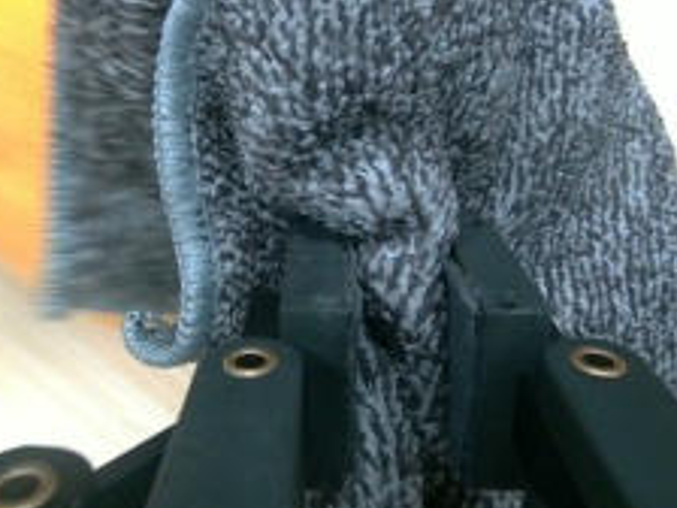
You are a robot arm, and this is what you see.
**the spot at (x=669, y=182) vs the spot at (x=352, y=282), which is further away**
the spot at (x=669, y=182)

**Could you work out the distance between the spot at (x=170, y=140) and the spot at (x=125, y=128)?**
roughly 0.7 inches

**How far does the camera sit from the spot at (x=343, y=170)?**
roughly 3.3 inches

**Give the depth of the spot at (x=95, y=58) relative to the camera.**
roughly 3.6 inches

**Estimate the camera's range to the spot at (x=125, y=128).**
roughly 3.9 inches

